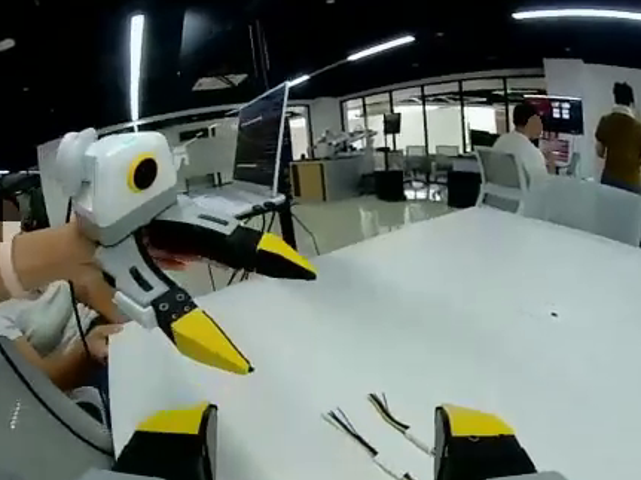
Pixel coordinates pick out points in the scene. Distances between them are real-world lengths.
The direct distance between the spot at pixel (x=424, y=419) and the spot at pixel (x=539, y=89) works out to 217in.
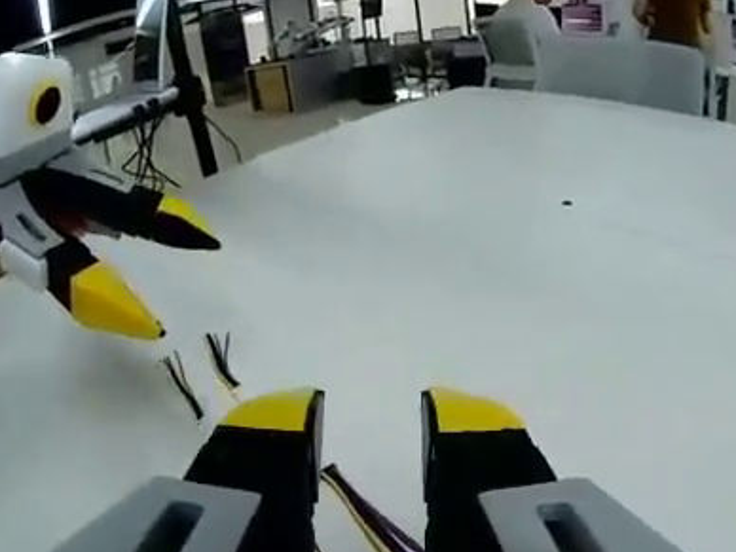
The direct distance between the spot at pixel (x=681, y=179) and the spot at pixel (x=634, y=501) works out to 17in.
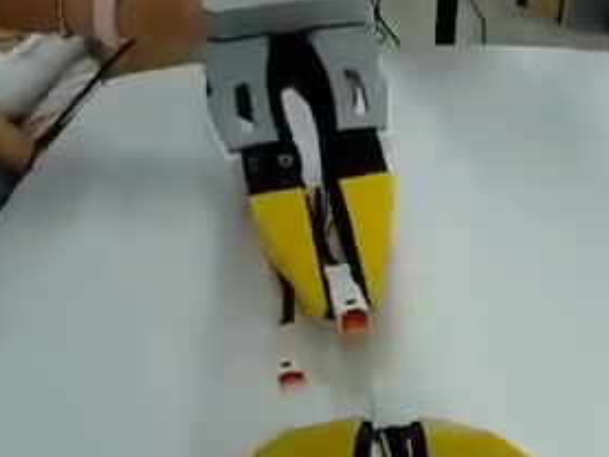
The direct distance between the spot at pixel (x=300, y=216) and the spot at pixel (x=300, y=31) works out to 4in.
